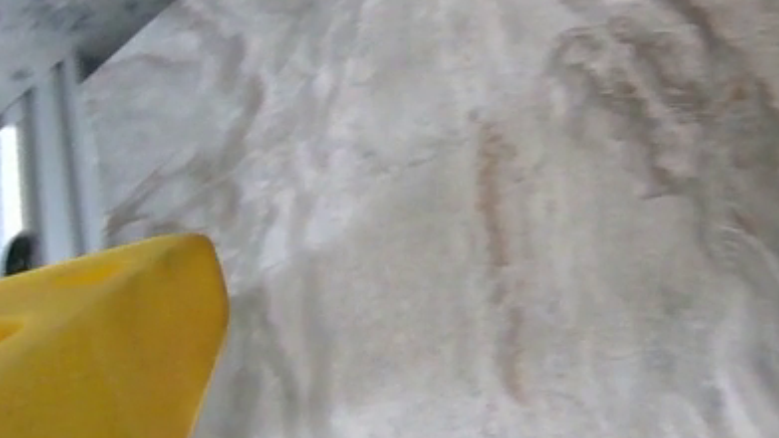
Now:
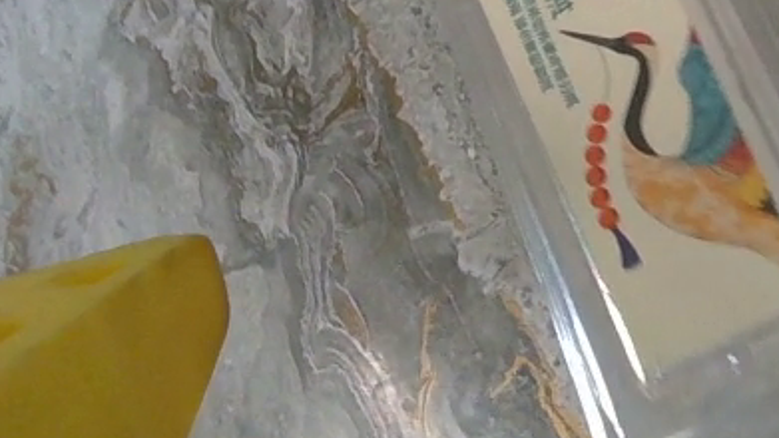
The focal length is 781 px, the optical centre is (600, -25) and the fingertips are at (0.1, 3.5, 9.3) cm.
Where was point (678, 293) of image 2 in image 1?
out of view
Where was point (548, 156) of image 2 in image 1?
out of view
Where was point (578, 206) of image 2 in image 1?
out of view
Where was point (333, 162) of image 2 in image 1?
[725, 132]
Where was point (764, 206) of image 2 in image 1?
out of view
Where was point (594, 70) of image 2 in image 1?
out of view
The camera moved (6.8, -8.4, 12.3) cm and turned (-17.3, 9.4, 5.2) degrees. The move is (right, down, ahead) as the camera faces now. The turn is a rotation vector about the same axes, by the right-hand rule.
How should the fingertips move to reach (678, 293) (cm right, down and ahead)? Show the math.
Same point in image 1: out of view, so can't triangulate
Estimated depth ≈ 10.6 cm
Right of the camera = (x - centre x) × depth / focal length = (678 - 600) × 10.6 / 781 = 1.1 cm
Down from the camera = (y - centre y) × depth / focal length = (293 - (-25)) × 10.6 / 781 = 4.3 cm
From the fingertips = (right, down, depth) - fingertips = (1.1, 4.3, 10.6) - (0.1, 3.5, 9.3) = (1.0, 0.8, 1.3) cm
If I closed now, would that point be between the fingertips? maybe
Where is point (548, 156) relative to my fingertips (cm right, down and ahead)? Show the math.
Same point in image 1: out of view, so can't triangulate
Estimated depth ≈ 11.8 cm
Right of the camera = (x - centre x) × depth / focal length = (548 - 600) × 11.8 / 781 = -0.8 cm
Down from the camera = (y - centre y) × depth / focal length = (156 - (-25)) × 11.8 / 781 = 2.7 cm
From the fingertips = (right, down, depth) - fingertips = (-0.8, 2.7, 11.8) - (0.1, 3.5, 9.3) = (-0.9, -0.8, 2.5) cm
If I closed now, would that point be between the fingertips? no
